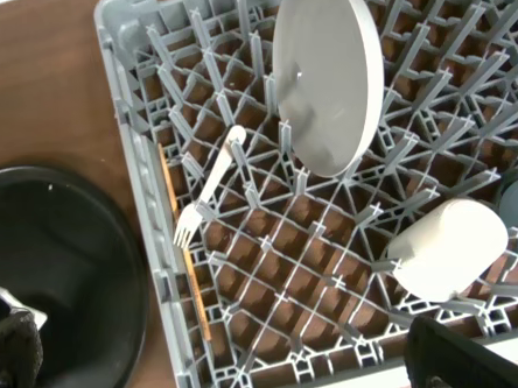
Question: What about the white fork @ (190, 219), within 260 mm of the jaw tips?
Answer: no

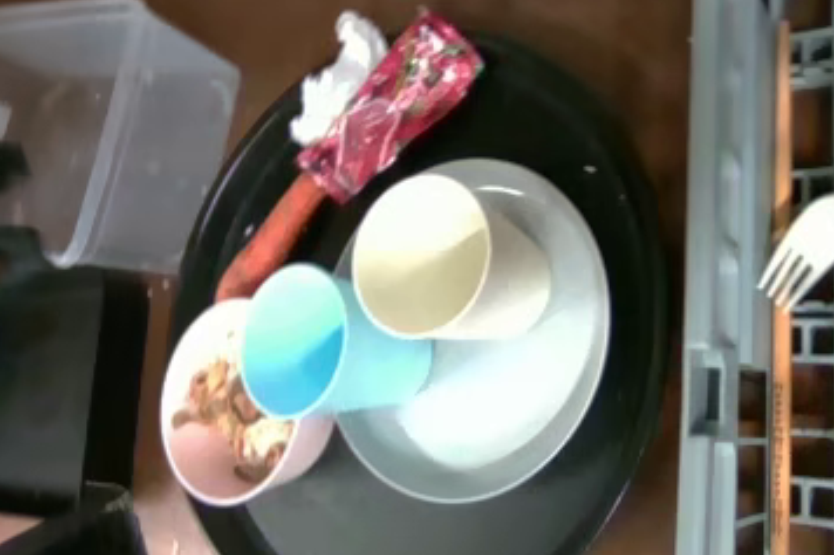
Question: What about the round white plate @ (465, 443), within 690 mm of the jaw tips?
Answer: yes

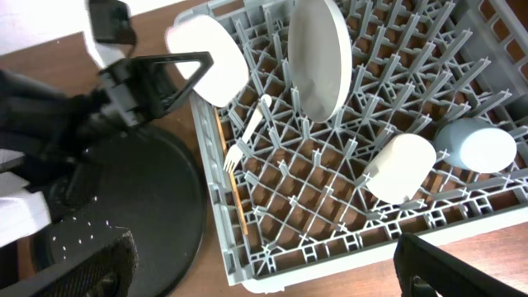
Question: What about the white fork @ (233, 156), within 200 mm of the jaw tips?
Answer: no

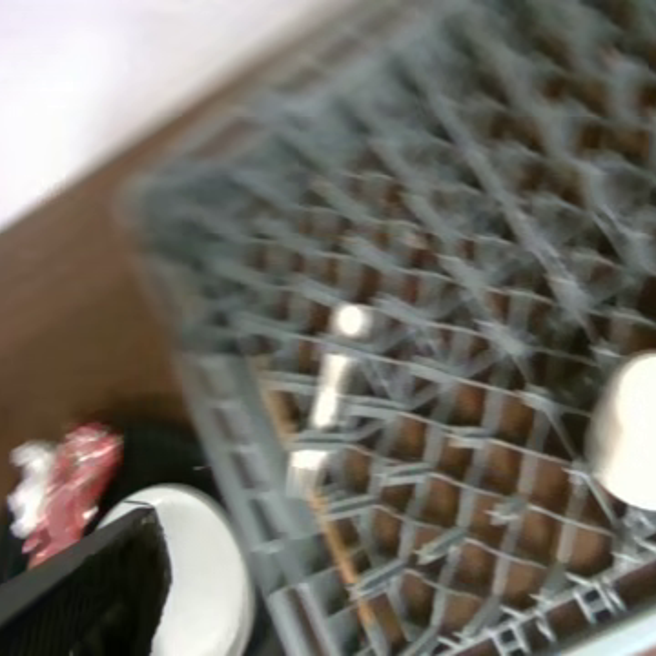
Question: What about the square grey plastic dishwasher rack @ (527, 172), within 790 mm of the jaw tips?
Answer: yes

